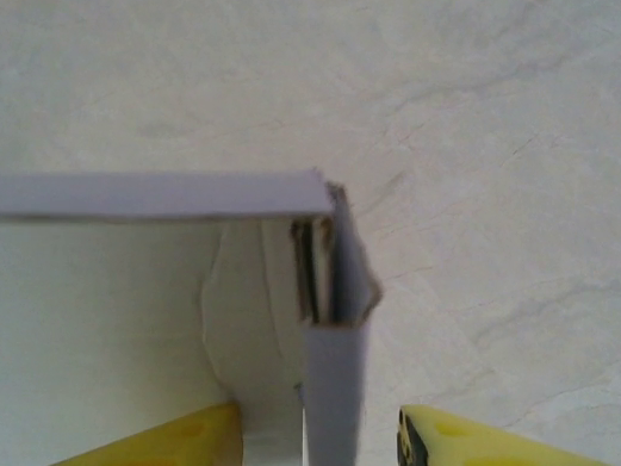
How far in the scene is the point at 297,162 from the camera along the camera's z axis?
0.341 m

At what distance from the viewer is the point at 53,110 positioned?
34.8 cm

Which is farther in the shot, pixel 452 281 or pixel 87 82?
pixel 87 82

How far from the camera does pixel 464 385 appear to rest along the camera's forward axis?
317 mm

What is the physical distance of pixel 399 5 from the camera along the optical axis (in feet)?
1.170

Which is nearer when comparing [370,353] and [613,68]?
[370,353]

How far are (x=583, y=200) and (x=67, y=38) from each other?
39.9cm

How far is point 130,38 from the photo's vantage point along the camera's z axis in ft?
1.166

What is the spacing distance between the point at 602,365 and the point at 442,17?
276 millimetres

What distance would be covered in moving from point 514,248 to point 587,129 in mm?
104

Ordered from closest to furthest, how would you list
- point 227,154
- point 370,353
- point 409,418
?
point 409,418, point 370,353, point 227,154

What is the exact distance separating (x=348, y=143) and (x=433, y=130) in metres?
0.062

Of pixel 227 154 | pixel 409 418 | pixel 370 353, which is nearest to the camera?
pixel 409 418

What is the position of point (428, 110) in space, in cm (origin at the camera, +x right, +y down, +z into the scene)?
(8.6, -8.9, 34.5)

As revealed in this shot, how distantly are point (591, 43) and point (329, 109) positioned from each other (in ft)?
0.662

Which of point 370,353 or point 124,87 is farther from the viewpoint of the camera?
point 124,87

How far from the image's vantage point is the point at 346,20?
355 mm

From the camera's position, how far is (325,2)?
0.358 m

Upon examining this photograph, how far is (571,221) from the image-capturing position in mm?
333

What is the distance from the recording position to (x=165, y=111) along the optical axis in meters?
0.347

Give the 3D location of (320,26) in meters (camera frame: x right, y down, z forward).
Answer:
(0.007, -0.154, 0.355)

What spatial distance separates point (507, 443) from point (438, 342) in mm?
261

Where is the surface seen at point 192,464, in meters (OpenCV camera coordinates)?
(-0.017, 0.034, 0.067)
